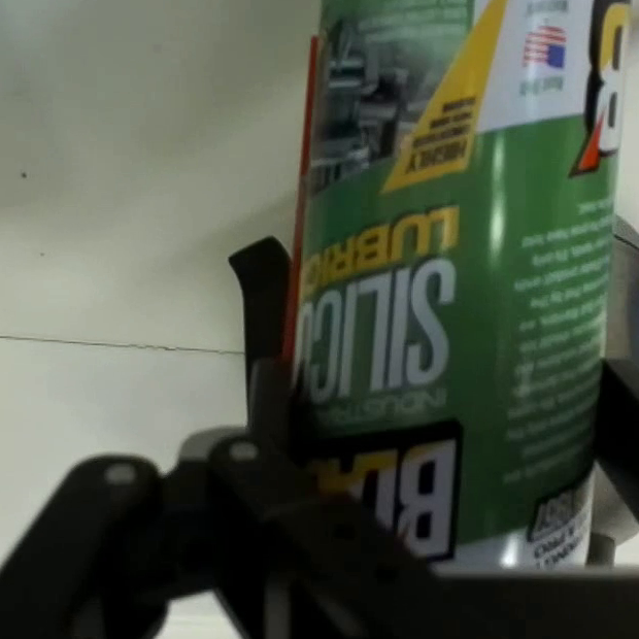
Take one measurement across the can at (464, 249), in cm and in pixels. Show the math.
True size: about 5.9 cm
Edge pixels: (296, 236), (611, 261)
Size in the image = sqrt((611 - 296)^2 + (261 - 236)^2) = 316 px
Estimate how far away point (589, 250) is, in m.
0.136
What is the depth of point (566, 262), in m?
0.132
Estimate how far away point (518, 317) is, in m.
0.129
